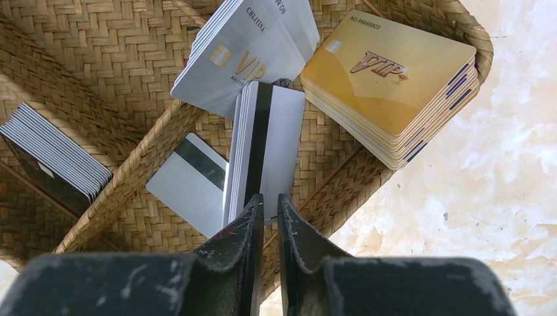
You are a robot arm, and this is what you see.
Distance, please: fingertips to the brown woven tray @ 93,60. Reply in plain English.
Answer: My estimate: 0.16 metres.
